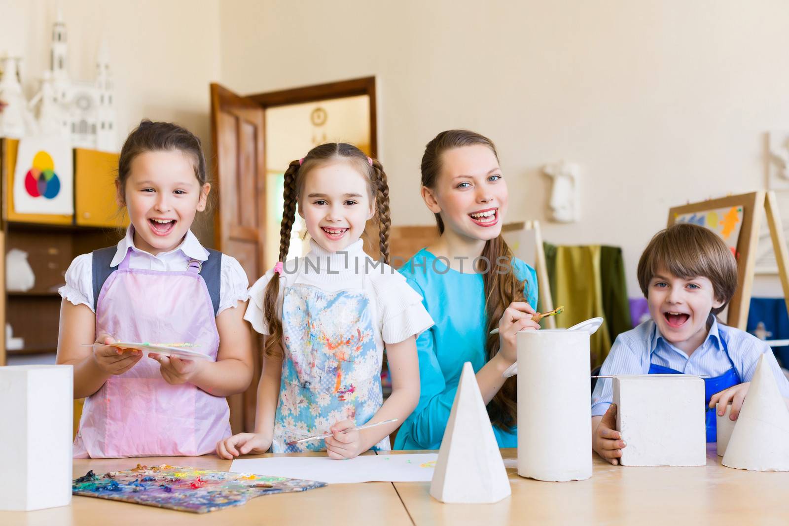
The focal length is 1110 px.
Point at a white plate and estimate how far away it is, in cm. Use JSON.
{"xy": [578, 327], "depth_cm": 187.2}
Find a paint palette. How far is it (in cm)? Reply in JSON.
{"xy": [185, 487], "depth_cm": 175.4}
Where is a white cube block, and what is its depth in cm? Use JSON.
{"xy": [661, 419], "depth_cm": 193.1}
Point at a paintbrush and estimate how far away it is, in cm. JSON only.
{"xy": [342, 431], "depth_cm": 199.7}
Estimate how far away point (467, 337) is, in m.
2.430
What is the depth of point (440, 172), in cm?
245.0
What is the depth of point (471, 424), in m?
1.707
